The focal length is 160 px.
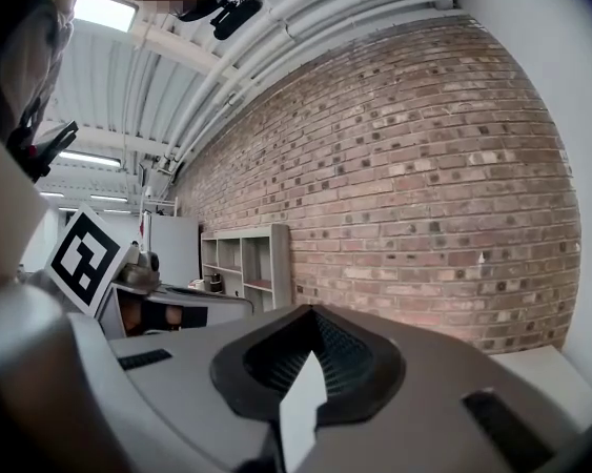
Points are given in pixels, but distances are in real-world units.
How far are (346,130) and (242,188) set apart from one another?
2.757 feet

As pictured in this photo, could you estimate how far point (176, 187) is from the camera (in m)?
2.834

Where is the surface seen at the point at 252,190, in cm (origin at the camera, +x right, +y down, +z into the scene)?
(-30.4, -31.6, 107.6)

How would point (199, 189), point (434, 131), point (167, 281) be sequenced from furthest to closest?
point (199, 189) > point (167, 281) > point (434, 131)

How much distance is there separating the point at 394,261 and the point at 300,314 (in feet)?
1.877

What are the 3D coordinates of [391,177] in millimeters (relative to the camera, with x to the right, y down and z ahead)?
(370, -231, 532)

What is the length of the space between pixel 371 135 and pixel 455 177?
38.3cm

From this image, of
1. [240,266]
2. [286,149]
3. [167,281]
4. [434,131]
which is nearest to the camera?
[434,131]

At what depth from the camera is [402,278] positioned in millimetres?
515

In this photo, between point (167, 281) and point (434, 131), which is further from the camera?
point (167, 281)

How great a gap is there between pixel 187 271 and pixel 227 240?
2.535 ft

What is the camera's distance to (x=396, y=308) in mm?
522

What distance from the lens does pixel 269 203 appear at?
965 millimetres

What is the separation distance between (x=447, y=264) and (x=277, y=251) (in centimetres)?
71.6

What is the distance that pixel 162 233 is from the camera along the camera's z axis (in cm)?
129.6

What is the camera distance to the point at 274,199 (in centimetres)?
93.6

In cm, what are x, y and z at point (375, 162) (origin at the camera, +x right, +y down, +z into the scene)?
(32.5, -30.6, 56.8)

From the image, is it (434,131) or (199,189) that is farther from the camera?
(199,189)

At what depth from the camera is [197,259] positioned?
1552mm

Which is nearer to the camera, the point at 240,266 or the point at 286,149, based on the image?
the point at 286,149

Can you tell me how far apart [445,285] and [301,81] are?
1400 millimetres

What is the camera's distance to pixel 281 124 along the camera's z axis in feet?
3.014

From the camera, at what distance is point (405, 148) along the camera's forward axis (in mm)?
489
